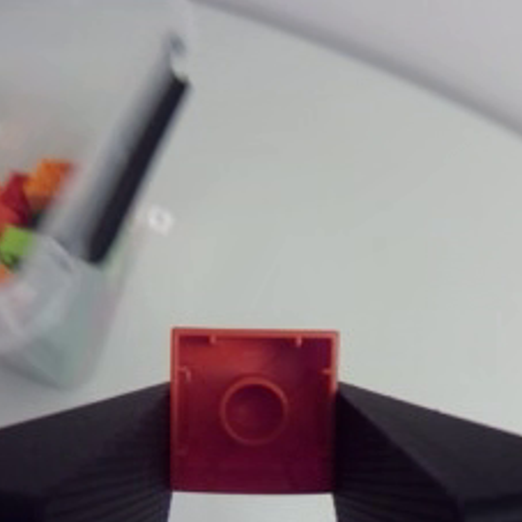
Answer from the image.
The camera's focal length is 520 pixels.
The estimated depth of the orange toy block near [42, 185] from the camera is 0.319 m.
